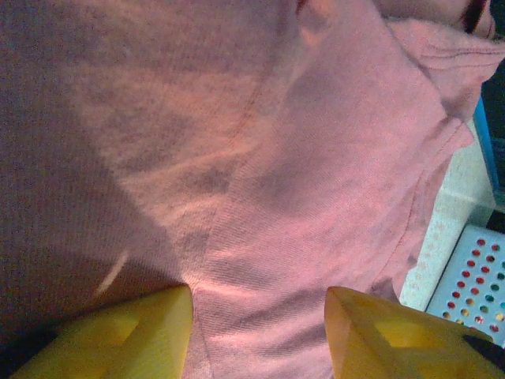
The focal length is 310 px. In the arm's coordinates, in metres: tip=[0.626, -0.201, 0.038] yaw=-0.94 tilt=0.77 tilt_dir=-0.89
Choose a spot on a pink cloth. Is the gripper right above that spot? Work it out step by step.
Pink cloth: at (260, 197)
Going straight down, the gripper lands at: (228, 279)
Error right in the image ≈ 0.015 m
Error up in the image ≈ 0.025 m
Image right, in the arm's axes = (cos(yaw), sin(yaw)) = (cos(-0.94), sin(-0.94)) = (0.590, -0.808)
Image up, in the arm's axes = (-sin(yaw), cos(yaw)) = (0.808, 0.590)
Move = error right × image right + error up × image up = 0.015 × (0.590, -0.808) + 0.025 × (0.808, 0.590) = (0.029, 0.003) m
New position = tip + move = (0.626, -0.201) + (0.029, 0.003) = (0.655, -0.198) m
Distance to move = √(0.029² + 0.003²) = 0.029 m
Lined up (within 0.02 m)? 0.029 ≥ 0.02, so no
